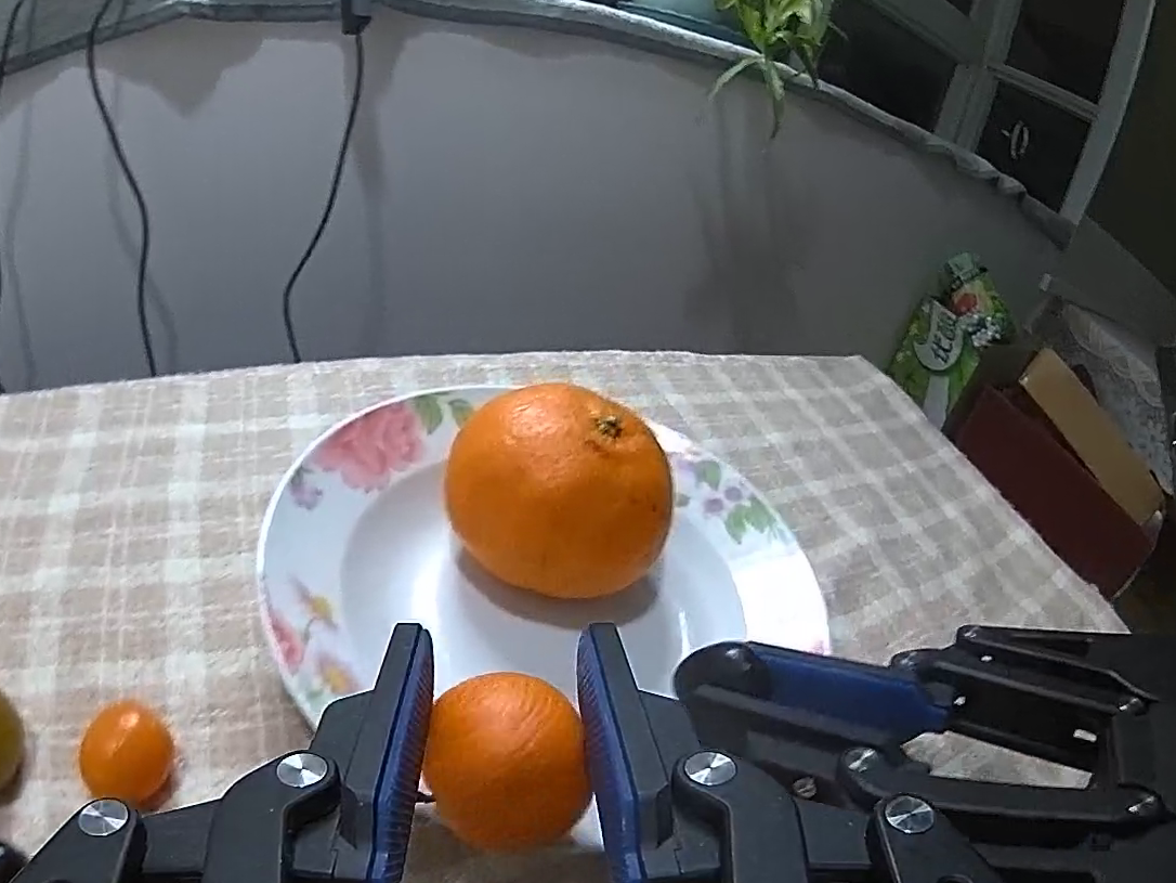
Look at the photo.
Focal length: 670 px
**Looking at the picture, what's the actual width of the large orange at x=558, y=478? In cm, please. Digits only.**
7.0

**Looking at this photo, what's the depth of the cloth at x=59, y=546? In cm, please. Digits only.**
19.4

**the depth at the large orange at x=558, y=478? In cm, please. Digits only.**
18.6

